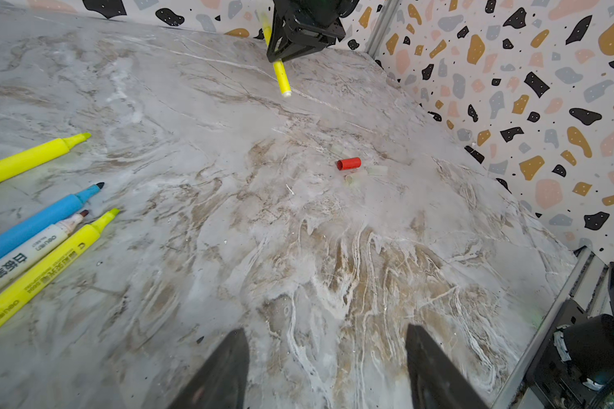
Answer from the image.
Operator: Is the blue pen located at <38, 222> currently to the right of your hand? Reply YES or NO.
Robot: NO
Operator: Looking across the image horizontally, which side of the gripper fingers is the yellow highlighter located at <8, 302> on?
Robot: left
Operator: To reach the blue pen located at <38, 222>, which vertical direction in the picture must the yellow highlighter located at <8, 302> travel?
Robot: up
